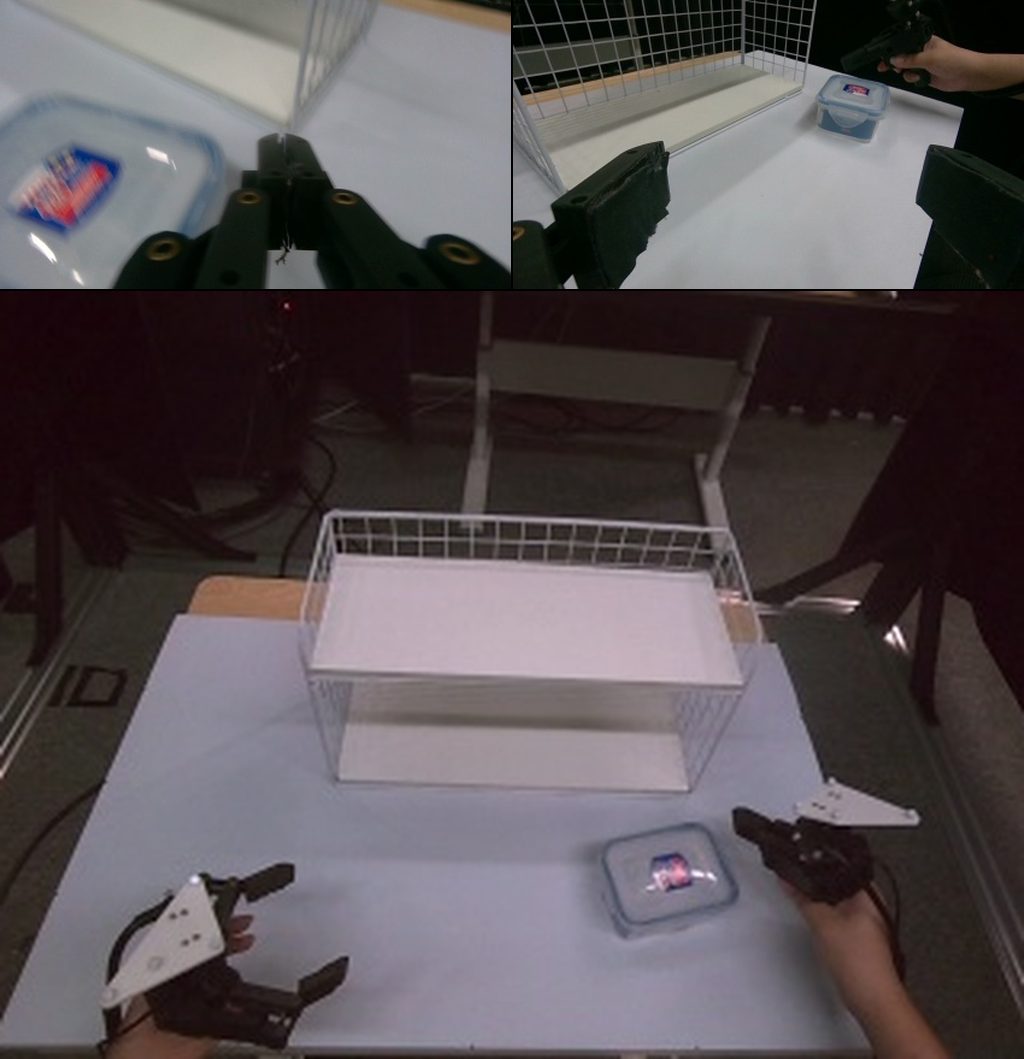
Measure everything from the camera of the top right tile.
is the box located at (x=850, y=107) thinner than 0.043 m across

nope

